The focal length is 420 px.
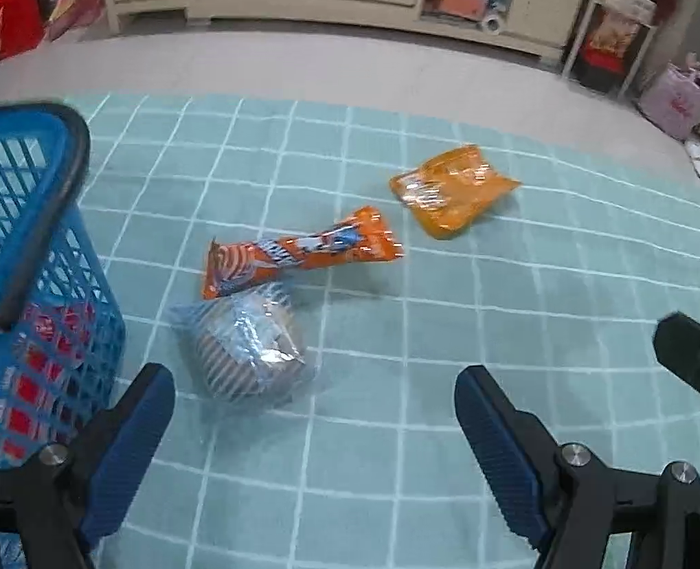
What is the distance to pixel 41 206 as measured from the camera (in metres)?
0.10

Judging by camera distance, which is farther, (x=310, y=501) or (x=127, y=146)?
(x=127, y=146)

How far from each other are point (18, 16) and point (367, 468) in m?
1.89

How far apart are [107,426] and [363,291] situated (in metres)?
0.18

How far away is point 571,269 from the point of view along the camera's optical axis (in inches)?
10.60

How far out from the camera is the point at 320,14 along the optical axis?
120.6 cm

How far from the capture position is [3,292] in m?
0.08

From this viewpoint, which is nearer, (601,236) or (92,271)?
(92,271)

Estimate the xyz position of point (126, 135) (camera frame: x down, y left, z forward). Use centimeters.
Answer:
(-11.8, 17.8, 28.8)

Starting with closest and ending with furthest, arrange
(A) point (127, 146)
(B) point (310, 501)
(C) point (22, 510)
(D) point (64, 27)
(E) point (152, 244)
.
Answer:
(C) point (22, 510)
(B) point (310, 501)
(E) point (152, 244)
(A) point (127, 146)
(D) point (64, 27)

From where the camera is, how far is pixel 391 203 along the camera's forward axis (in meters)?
0.28

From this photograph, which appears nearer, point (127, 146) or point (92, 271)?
point (92, 271)

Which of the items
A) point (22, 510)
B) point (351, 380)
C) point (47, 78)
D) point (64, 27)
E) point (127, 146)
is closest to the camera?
point (22, 510)

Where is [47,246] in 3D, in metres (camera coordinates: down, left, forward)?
(-0.009, 0.082, 0.093)

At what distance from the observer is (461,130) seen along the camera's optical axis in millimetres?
331

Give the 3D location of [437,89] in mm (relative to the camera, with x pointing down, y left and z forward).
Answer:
(-565, -269, 1128)

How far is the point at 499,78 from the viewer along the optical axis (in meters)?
1.22

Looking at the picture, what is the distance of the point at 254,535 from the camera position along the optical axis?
16.6 centimetres

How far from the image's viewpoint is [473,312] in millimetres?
242

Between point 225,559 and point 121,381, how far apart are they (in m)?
0.10

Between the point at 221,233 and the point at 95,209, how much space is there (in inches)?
3.78

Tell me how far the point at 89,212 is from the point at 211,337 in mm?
141

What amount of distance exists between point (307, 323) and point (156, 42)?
139.3 centimetres
